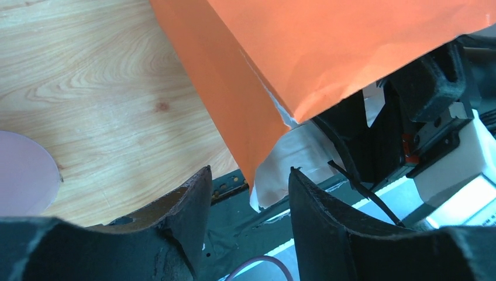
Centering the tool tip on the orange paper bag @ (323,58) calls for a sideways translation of 2.9 centimeters right.
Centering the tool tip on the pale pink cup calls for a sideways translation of 23.4 centimeters left.
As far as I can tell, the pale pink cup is 26.4 centimeters from the camera.
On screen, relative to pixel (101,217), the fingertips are higher.
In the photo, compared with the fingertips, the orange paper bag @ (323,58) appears higher.
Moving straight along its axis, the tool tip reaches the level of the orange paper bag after 0.6 centimeters.
